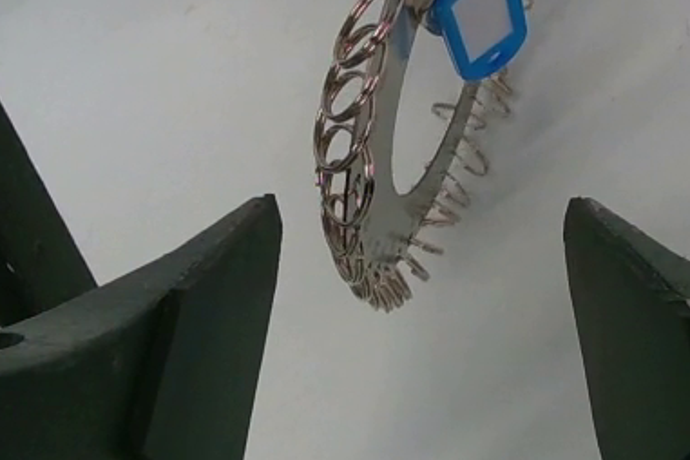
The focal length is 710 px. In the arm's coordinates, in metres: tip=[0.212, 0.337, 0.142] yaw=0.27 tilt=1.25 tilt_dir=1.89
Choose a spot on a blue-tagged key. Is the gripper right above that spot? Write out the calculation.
Blue-tagged key: pixel (479, 17)
Spot straight below the gripper: (480, 296)
Offset right in the image ~ 0.015 m
Offset up in the image ~ 0.043 m
Image right, in the arm's axes = (cos(yaw), sin(yaw)) = (cos(0.27), sin(0.27)) = (0.964, 0.267)
Image up, in the arm's axes = (-sin(yaw), cos(yaw)) = (-0.267, 0.964)
Move = offset right * image right + offset up * image up = 0.015 * (0.964, 0.267) + 0.043 * (-0.267, 0.964) = (0.003, 0.045) m
New position = tip + move = (0.212, 0.337) + (0.003, 0.045) = (0.215, 0.382) m
Length of the move = sqrt(0.003**2 + 0.045**2) = 0.045 m
Lined up (within 0.02 m)? 0.045 >= 0.02, so no
